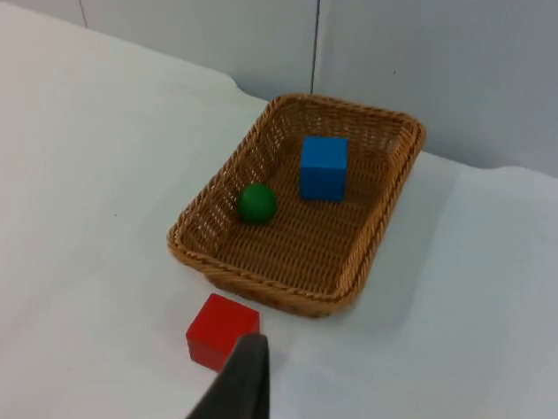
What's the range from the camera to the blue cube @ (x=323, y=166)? 57.6cm
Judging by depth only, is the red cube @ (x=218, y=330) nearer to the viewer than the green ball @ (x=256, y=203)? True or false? true
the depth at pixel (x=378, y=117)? 64.7cm
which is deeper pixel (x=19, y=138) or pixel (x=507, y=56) pixel (x=19, y=138)
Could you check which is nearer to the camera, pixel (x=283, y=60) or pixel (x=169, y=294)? pixel (x=169, y=294)
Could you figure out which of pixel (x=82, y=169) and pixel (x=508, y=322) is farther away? pixel (x=82, y=169)
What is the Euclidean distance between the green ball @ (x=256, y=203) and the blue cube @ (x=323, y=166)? 8.1cm
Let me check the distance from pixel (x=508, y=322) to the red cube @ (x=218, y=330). 28.5cm
